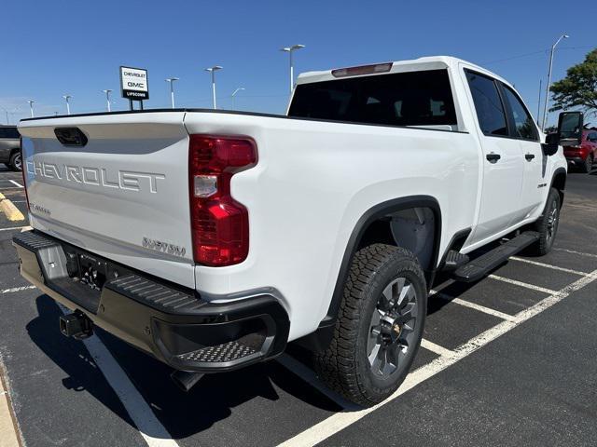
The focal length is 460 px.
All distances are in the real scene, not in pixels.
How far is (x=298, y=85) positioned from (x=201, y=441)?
3.29 meters

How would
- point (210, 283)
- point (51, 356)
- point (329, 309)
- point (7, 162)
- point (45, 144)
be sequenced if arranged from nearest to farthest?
point (210, 283), point (329, 309), point (45, 144), point (51, 356), point (7, 162)

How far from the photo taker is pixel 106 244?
233cm

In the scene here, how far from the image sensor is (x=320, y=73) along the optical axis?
4238 millimetres

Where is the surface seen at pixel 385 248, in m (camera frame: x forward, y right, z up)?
(2.59, 0.49, -0.14)

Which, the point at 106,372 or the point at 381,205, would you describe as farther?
the point at 106,372

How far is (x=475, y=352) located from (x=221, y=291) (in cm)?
224

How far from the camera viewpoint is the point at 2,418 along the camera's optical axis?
2504 millimetres

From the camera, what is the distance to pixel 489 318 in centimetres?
388

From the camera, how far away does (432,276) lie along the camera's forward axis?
3.14 metres

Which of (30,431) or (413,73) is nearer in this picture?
(30,431)

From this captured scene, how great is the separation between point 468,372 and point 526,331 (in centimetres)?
96

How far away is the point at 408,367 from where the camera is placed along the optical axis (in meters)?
2.81

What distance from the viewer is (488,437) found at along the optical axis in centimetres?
236

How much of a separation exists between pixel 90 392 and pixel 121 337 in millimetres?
977

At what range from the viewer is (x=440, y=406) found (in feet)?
8.59

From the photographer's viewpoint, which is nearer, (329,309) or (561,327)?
(329,309)

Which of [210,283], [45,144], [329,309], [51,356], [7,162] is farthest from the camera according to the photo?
[7,162]

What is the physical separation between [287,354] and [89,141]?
188cm

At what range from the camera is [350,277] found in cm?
239

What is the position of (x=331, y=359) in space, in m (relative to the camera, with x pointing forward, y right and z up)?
(2.34, 0.17, -0.69)

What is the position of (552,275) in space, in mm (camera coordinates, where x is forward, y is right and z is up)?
(5125, 2813, -573)

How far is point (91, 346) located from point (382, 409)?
6.92ft
